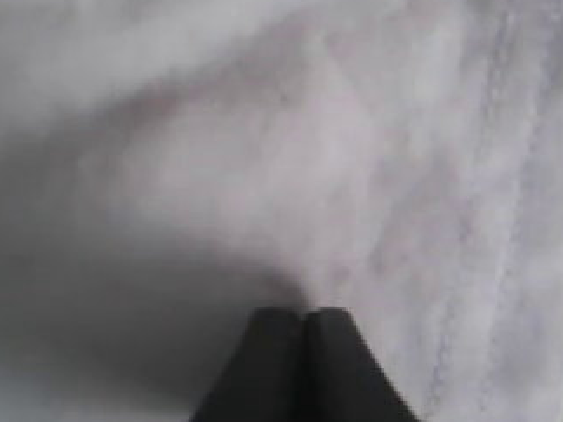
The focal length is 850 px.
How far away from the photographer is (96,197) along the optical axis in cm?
12.1

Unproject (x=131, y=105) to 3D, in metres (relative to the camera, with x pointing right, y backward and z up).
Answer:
(-0.021, -0.119, 0.015)

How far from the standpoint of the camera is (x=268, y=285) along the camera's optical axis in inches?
4.93

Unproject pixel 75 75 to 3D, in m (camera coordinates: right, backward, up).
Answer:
(-0.029, -0.118, 0.019)

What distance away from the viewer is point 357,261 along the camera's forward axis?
0.411 feet

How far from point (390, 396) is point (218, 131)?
47 millimetres

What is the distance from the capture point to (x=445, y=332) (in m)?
0.13

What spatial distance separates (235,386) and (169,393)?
36 mm

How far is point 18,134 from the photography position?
0.390 feet

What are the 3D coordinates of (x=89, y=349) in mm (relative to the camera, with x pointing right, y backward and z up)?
(-27, -126, -20)

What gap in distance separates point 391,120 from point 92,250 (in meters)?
0.05

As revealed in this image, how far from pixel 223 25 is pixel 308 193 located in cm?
2.7

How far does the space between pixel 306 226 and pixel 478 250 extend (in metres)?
0.03

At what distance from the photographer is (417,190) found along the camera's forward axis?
12.4cm

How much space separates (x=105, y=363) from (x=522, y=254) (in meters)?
0.06

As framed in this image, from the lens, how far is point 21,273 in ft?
0.40

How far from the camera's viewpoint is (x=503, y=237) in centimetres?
12.7

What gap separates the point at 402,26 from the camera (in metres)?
0.12
